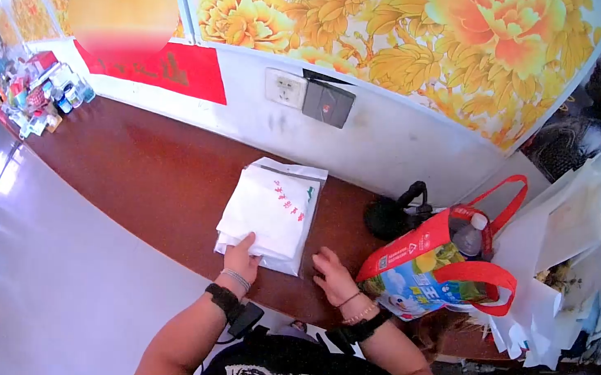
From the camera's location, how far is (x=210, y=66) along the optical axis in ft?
1.496

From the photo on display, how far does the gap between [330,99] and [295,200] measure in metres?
0.238

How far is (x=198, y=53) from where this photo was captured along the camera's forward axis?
42.7cm

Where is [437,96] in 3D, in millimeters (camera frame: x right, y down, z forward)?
(214, -138, 329)

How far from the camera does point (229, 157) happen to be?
73.1cm

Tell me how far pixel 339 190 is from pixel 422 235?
318 millimetres

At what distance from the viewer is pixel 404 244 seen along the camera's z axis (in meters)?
0.413

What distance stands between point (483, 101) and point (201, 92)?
1.917ft

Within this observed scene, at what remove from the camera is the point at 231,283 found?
413mm

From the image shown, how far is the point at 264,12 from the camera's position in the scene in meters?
0.301

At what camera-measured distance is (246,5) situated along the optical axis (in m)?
0.296

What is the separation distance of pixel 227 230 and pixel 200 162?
32.1cm

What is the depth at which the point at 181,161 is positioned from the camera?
28.82 inches

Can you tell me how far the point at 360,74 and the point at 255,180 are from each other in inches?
13.29

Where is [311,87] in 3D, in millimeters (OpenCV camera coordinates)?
(21, -178, 427)

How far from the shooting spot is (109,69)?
1.837 feet

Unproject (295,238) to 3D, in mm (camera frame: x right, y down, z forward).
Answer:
(-11, 108, 529)
